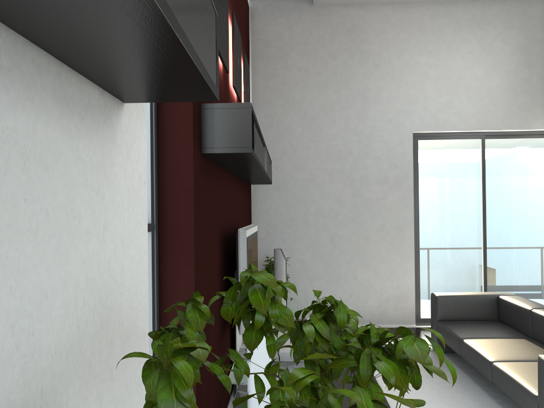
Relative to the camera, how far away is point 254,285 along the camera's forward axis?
1079 mm

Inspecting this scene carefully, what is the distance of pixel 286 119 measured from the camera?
6.98 m

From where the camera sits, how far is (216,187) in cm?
362

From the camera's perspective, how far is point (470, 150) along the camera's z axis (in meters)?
6.99

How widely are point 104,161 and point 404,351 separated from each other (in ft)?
3.14

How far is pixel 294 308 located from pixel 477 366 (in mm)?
3005

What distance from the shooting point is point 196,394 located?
8.97 ft

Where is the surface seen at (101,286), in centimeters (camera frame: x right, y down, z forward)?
(-47, 23, 138)

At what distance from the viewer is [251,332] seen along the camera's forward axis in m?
1.15

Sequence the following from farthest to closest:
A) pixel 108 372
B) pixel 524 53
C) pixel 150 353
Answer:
pixel 524 53 > pixel 150 353 > pixel 108 372

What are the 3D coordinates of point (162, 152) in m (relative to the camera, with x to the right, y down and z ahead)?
(-0.60, -0.29, 2.75)

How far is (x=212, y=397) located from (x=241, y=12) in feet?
14.4

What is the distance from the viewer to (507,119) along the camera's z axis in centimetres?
688

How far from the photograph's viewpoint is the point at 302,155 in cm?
697

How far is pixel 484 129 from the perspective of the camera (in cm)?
689

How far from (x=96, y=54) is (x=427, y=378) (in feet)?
15.0

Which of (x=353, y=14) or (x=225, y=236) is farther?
(x=353, y=14)

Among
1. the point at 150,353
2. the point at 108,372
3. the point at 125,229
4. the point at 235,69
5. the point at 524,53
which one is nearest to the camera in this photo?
the point at 108,372

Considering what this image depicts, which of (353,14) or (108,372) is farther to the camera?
(353,14)

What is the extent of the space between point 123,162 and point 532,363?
3754mm

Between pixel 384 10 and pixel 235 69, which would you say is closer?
pixel 235 69

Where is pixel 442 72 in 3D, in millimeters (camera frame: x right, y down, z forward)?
(2350, -1822, 6919)

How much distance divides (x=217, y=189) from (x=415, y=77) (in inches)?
173
